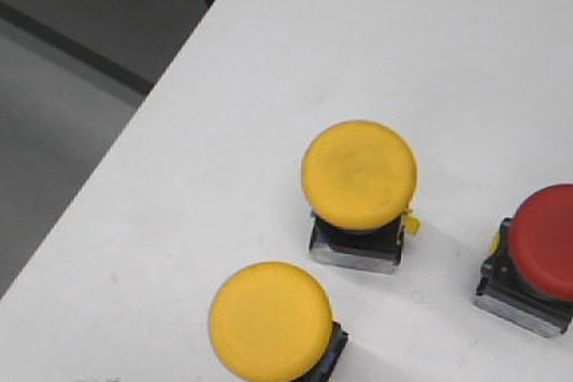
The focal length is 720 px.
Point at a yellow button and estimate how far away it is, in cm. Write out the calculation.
Position in the image: (359, 166)
Opposite edges: (303, 175), (416, 175)
Apparent size = 416 - 303 = 113 px
Actual size ≈ 3.7 cm
Distance = focal length · actual size / apparent size = 720 · 3.7 / 113 = 23.6 cm
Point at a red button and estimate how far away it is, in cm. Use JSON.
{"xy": [569, 232], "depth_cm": 22.6}
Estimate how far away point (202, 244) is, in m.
0.304
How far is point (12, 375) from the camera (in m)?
0.290
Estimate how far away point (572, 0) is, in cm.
33.4
